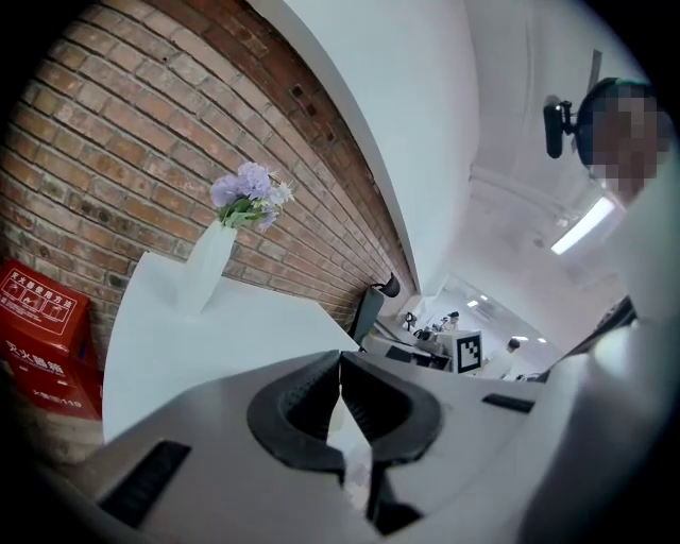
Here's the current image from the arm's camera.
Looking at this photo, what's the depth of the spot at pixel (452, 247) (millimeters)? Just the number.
2837
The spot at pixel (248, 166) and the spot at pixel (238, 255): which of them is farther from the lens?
spot at pixel (238, 255)
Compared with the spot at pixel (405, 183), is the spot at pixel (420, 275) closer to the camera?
no
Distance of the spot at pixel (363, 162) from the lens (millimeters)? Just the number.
641
